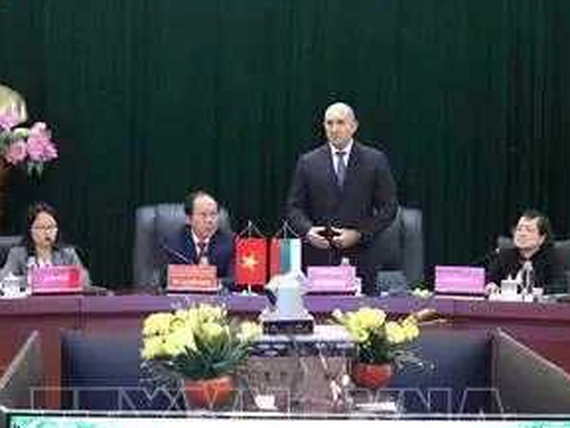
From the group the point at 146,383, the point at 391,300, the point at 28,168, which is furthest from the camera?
the point at 28,168

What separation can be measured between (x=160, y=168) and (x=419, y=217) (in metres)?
2.21

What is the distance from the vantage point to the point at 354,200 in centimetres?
821

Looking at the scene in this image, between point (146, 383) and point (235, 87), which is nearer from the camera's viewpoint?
point (146, 383)

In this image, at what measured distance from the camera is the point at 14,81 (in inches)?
397

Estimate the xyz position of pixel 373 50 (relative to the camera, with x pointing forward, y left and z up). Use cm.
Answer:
(1022, -55, 101)

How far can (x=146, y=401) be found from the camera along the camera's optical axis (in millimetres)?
5070

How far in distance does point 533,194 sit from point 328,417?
22.9 ft

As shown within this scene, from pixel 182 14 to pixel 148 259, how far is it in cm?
233

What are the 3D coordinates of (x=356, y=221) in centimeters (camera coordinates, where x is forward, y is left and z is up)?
(820, -35, -4)

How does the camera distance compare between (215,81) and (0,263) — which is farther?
(215,81)

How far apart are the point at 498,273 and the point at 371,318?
3.19 meters

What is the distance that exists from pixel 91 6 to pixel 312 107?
58.8 inches

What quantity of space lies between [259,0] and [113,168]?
137 cm

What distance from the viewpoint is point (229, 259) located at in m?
8.12

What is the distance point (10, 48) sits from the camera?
33.0ft

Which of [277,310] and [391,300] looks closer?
[277,310]

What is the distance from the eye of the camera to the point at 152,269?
8.34m

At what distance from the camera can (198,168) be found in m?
10.3

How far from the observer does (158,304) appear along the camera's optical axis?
7.39 m

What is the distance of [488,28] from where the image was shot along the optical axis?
10.2m

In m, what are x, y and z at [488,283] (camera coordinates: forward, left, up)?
(8.31, -1.02, -0.35)

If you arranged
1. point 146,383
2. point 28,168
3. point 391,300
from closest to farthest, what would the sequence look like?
point 146,383, point 391,300, point 28,168
